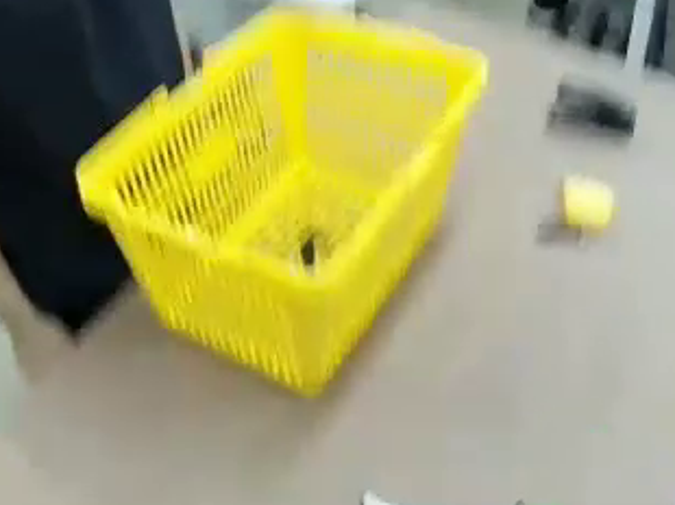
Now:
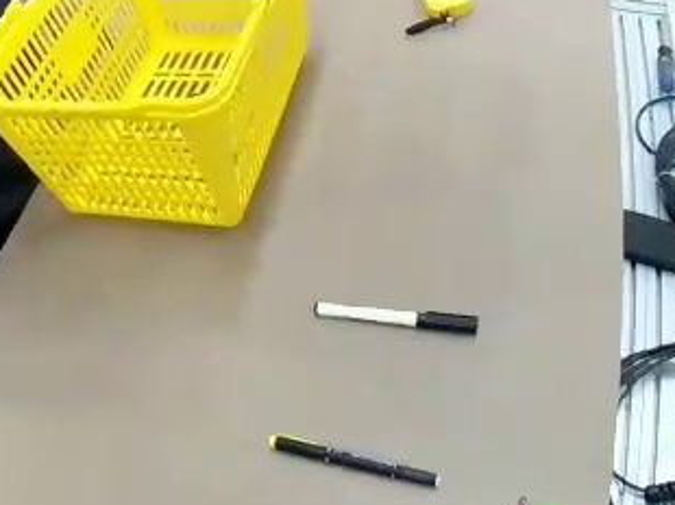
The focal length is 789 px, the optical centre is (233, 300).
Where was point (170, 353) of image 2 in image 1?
[211, 501]
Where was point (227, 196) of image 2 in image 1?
[311, 367]
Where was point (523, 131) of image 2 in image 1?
[618, 378]
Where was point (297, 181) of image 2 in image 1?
[385, 364]
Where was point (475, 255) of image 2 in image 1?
[530, 496]
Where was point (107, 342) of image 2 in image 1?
[155, 468]
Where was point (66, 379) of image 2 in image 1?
[105, 491]
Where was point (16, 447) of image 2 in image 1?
out of view
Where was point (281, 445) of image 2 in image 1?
out of view
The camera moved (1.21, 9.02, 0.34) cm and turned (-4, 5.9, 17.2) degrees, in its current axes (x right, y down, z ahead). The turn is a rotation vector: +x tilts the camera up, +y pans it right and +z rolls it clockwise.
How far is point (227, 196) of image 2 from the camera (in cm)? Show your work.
In image 1: (311, 367)
Lens distortion: small
With the camera's turn undone = (311, 367) rotated by (4, -5.9, -17.2) degrees = (239, 299)
Shift in y = 299 - 196 = 103 px
Pixels from centre = 299 - 300 = -1 px
Depth = (focal length * move down - pixels from centre * move ahead) / shift = (789 * 9.02 - (-1) * 0.34) / 103 = (7116.78 - (-0.34)) / 103 = 7117.12 / 103 = 69.1 cm
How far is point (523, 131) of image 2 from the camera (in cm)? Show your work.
In image 1: (618, 378)
Lens distortion: too large to triangulate
Depth by eye ≈ 73.7 cm
